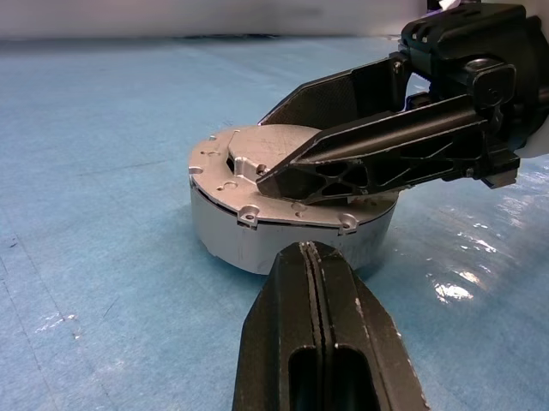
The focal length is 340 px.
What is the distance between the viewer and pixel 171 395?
0.345 feet

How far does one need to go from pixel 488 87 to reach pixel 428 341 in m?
0.096

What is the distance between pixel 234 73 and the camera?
1.407 ft

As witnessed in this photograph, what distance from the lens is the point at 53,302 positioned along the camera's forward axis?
0.425ft

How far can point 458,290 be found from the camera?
160mm

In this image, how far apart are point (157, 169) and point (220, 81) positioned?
0.211 metres

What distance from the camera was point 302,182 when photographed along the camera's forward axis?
112 millimetres

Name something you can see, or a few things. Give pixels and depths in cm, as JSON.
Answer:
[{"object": "motor housing", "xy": [292, 218], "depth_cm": 11.2}]

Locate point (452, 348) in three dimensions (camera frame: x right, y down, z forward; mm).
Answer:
(70, 56, 132)

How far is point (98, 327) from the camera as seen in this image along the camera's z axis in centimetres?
12.3

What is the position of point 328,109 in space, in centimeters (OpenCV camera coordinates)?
(2.5, -4.5, 15.3)

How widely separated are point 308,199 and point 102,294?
9.2 cm

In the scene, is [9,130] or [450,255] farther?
[9,130]

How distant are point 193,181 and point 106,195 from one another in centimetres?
9.2

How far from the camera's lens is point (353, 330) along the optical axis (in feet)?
0.201

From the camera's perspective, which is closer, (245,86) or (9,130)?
(9,130)

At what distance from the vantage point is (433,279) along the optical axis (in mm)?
163
